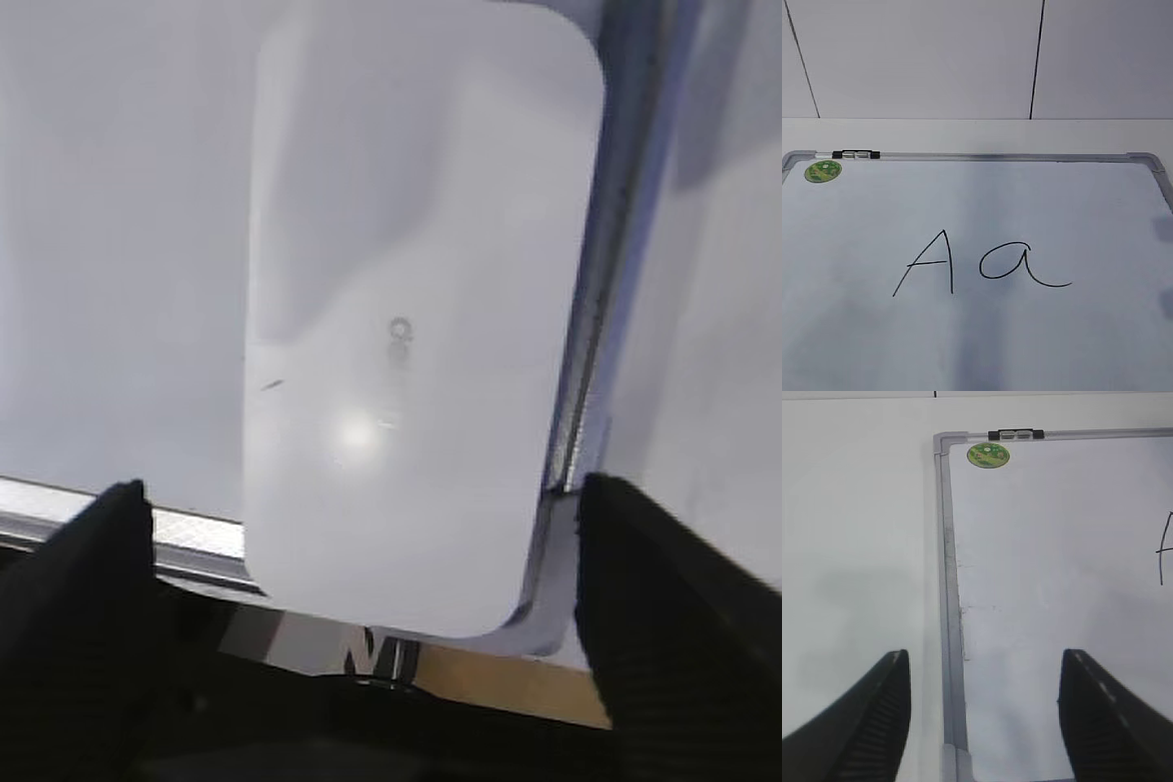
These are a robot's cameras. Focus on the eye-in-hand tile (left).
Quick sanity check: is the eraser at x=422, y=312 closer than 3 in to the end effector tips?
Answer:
Yes.
